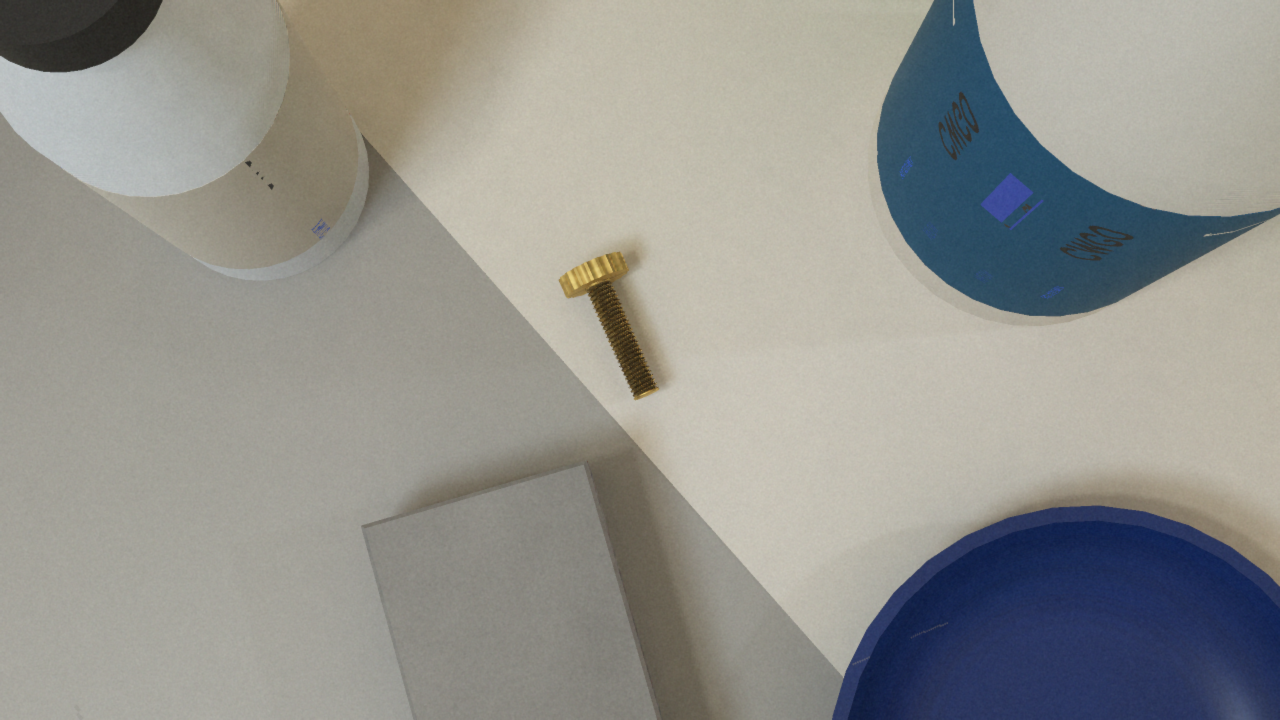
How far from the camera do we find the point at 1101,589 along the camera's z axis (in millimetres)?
353

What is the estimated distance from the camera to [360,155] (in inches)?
14.12

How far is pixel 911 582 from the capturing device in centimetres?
33.9

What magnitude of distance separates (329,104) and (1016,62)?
0.453ft

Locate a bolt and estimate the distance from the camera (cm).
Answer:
(612, 316), 35.7 cm

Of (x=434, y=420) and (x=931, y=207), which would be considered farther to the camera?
(x=434, y=420)

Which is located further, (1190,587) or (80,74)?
(1190,587)

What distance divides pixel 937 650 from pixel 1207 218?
130mm

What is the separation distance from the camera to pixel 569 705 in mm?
330

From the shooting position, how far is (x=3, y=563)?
361mm

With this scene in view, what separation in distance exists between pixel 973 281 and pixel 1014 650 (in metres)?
0.078

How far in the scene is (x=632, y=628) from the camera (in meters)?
0.332

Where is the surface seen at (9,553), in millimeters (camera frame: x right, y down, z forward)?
(-132, 41, 361)

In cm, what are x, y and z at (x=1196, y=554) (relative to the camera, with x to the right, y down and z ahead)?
(11.1, 3.9, 34.2)

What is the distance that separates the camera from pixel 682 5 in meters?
0.374

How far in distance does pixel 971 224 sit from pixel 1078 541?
0.078 meters

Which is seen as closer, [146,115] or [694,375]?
[146,115]

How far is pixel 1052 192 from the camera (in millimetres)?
264
